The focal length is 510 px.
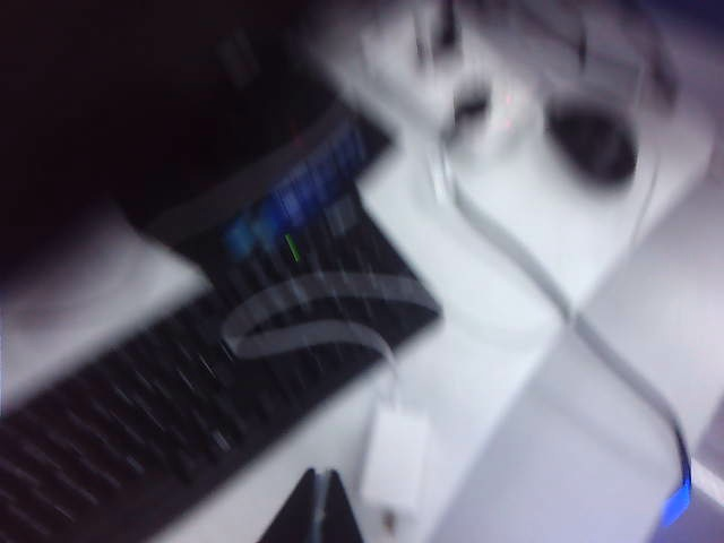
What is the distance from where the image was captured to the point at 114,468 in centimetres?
38.3

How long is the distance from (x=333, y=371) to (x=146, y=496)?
16.2cm

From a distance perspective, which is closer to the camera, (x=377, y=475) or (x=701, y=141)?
(x=377, y=475)

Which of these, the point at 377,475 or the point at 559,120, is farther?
the point at 559,120

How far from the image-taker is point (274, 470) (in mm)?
400

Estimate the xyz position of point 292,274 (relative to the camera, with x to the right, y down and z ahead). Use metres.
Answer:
(-0.068, 0.001, 0.442)

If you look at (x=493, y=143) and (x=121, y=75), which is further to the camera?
(x=493, y=143)

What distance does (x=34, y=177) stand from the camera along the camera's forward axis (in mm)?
449

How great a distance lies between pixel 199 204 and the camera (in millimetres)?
499

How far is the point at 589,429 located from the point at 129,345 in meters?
0.383

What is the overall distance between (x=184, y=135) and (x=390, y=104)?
218 mm

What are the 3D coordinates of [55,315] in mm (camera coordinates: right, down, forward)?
(-289, 39, 474)

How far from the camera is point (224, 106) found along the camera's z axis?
21.28 inches

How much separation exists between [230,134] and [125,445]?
30.7cm

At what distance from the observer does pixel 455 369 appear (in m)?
0.428

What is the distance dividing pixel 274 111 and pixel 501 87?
23.4 cm

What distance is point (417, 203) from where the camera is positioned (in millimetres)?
502

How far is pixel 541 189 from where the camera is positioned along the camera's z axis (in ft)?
1.635

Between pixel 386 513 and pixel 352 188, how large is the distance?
28.5 centimetres

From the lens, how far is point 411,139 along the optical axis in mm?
534

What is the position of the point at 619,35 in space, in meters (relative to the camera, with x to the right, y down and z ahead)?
(0.297, -0.285, 0.619)
